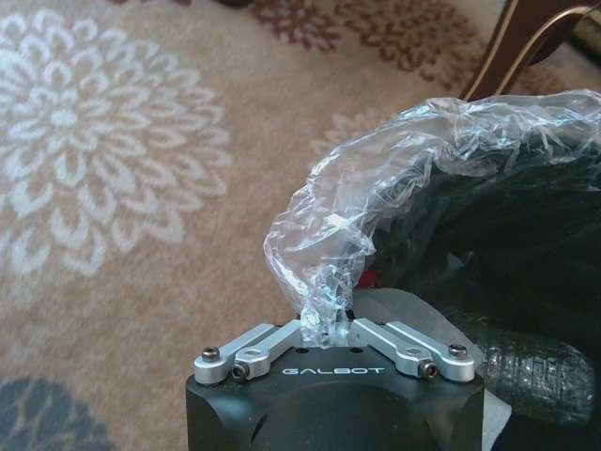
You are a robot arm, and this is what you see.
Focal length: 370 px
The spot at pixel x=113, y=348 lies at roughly 377 millimeters from the camera.
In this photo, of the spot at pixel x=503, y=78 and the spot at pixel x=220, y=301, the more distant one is the spot at pixel x=503, y=78.
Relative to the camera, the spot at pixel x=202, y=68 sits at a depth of 640 millimeters.
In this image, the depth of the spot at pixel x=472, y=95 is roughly 673 millimeters.
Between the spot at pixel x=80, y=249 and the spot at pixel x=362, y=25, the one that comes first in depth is the spot at pixel x=80, y=249.
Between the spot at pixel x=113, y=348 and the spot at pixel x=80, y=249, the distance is 120 millimeters.
